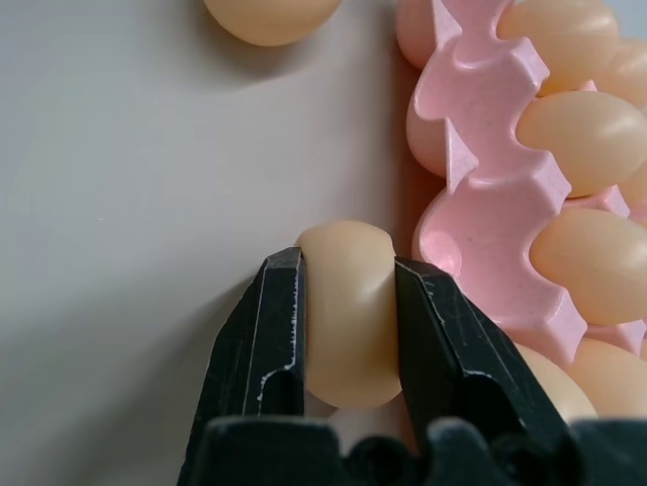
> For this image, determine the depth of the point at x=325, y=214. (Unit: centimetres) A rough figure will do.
12 centimetres
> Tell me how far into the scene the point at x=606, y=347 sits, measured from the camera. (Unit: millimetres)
124 millimetres
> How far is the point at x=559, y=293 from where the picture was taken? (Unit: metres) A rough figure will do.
0.12 metres
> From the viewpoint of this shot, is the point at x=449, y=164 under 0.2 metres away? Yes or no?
yes
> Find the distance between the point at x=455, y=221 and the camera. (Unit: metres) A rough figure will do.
0.13 metres
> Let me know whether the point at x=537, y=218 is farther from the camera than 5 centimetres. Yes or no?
yes
